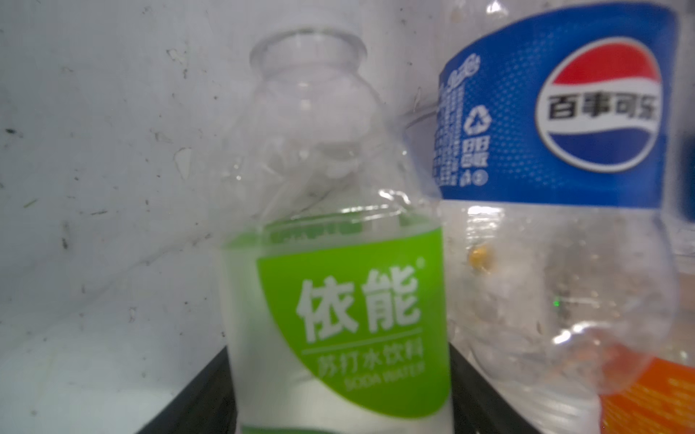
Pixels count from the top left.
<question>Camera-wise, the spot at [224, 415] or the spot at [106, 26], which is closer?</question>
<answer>the spot at [224, 415]</answer>
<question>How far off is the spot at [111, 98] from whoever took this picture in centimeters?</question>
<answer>around 9.3cm</answer>
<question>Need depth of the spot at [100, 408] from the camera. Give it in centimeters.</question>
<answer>around 10.0cm</answer>
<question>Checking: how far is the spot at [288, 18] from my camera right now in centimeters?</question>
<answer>around 9.8cm</answer>
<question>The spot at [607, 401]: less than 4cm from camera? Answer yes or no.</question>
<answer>no</answer>
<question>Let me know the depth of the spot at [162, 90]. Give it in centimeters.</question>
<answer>around 9.5cm</answer>
